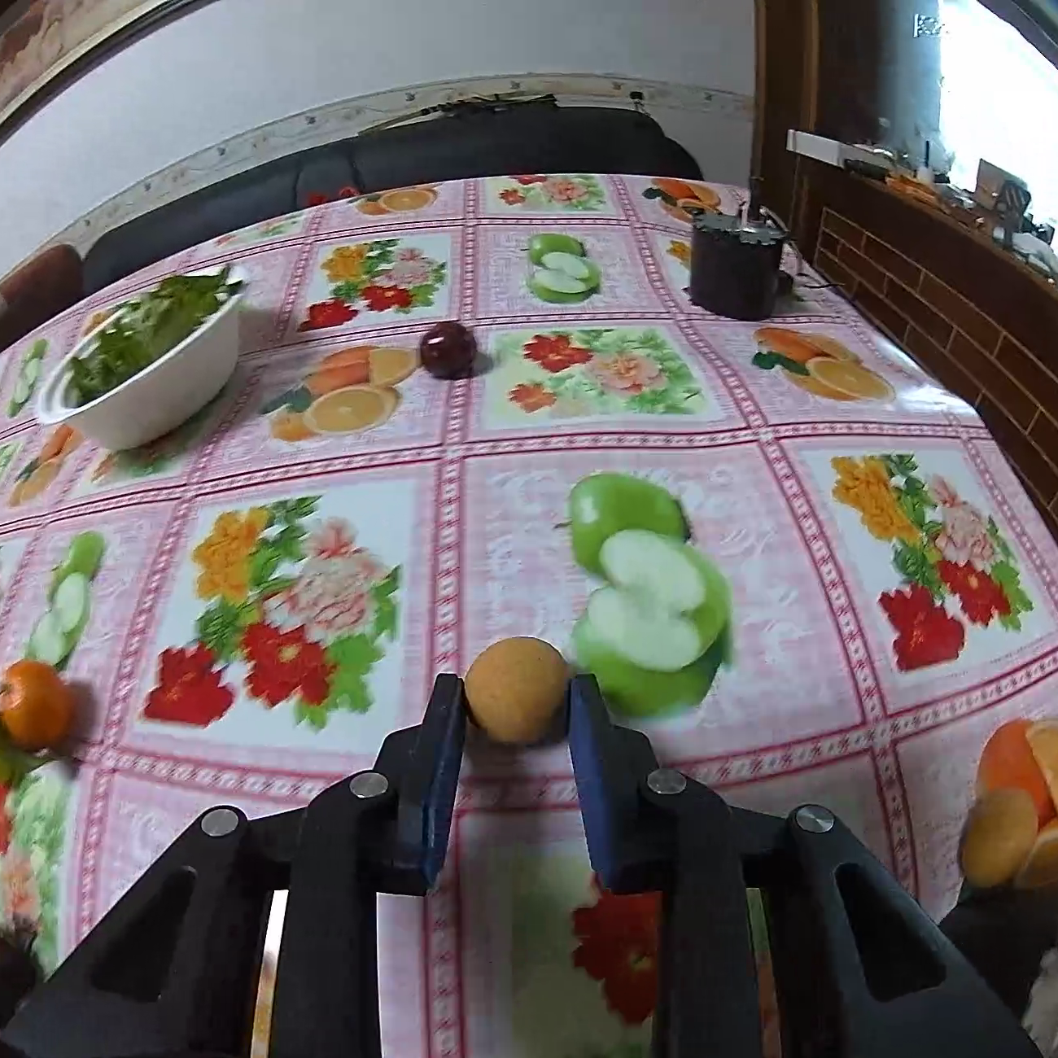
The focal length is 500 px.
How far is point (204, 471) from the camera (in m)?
0.199
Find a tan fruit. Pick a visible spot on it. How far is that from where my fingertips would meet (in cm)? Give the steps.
Where the fingertips would meet: at (516, 698), depth ≈ 12.9 cm
Tan fruit: at (516, 688), depth ≈ 11.0 cm
Ahead = object depth - fingertip depth = 11.0 - 12.9 = -1.9 cm
Right of the fingertips ≈ 0.0 cm
Down from the fingertips ≈ -0.8 cm
Distance = sqrt(ahead^2 + right^2 + down^2) = sqrt((-1.9)^2 + 0.0^2 + (-0.8)^2) = 2.1 cm
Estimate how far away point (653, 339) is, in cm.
23.8
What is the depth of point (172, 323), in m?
0.194
